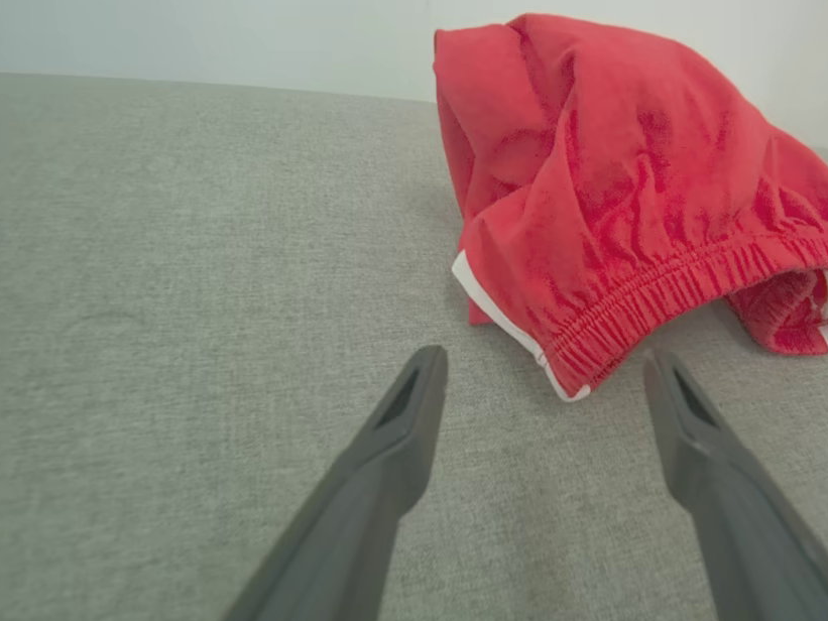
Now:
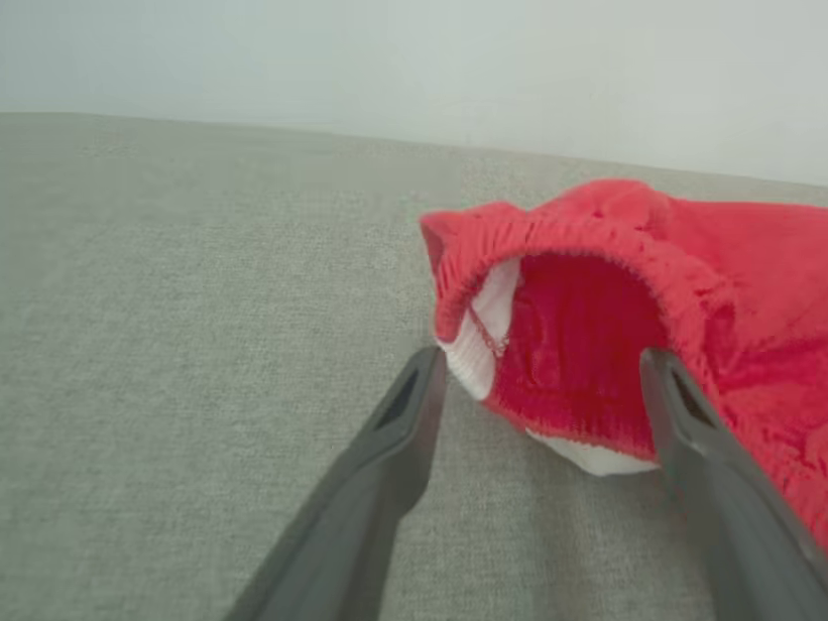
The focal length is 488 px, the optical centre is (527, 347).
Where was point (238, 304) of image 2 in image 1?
[0, 202]
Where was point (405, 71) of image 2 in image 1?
[223, 26]
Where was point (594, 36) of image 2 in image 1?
out of view
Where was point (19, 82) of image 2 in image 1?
out of view
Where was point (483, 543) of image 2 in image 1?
[232, 365]
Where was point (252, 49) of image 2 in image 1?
[51, 7]
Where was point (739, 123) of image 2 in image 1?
hidden
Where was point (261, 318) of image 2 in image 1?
[24, 211]
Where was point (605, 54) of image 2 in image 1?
[426, 8]
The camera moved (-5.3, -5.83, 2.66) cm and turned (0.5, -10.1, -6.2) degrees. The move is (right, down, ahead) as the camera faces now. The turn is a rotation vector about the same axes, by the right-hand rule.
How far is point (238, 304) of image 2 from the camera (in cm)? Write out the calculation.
Match in image 1: (0, 202)
Lens distortion: too large to triangulate
Depth by eye ≈ 18.3 cm
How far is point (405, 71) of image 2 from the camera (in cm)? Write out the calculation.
Match in image 1: (223, 26)
Lens distortion: too large to triangulate
Depth by eye ≈ 44.6 cm
